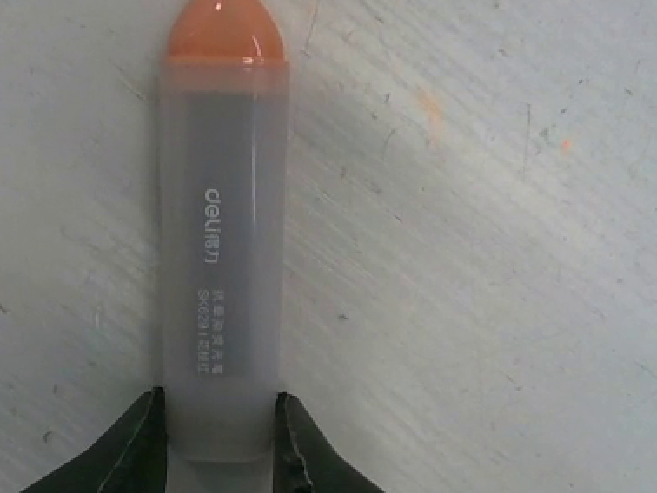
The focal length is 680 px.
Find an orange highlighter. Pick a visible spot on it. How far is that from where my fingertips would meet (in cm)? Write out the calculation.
Where the fingertips would meet: pixel (221, 412), depth ≈ 14.9 cm
Orange highlighter: pixel (225, 70), depth ≈ 12.2 cm
Ahead = object depth − fingertip depth = 12.2 − 14.9 = -2.7 cm
Right of the fingertips ≈ 0.2 cm
Down from the fingertips ≈ -6.4 cm
Total distance = √(ahead² + right² + down²) = √((-2.7)² + 0.2² + (-6.4)²) = 6.9 cm
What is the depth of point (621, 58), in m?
0.128
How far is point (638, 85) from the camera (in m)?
0.129
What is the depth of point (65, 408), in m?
0.154
